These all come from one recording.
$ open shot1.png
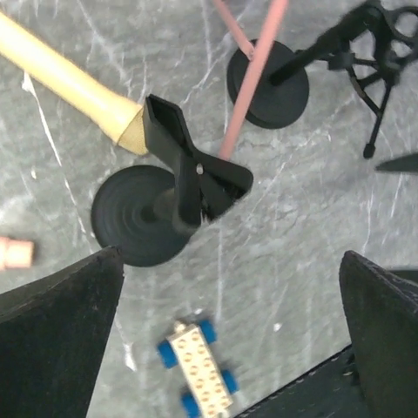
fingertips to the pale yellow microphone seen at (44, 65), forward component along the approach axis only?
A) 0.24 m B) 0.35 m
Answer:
A)
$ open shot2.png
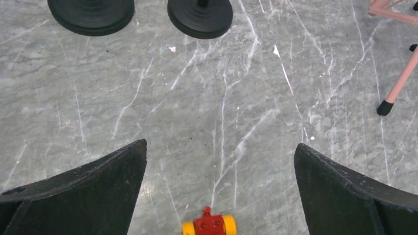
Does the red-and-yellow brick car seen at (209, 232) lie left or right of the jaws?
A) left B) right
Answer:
A)
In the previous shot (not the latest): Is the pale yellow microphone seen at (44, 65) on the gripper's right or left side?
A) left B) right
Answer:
A)
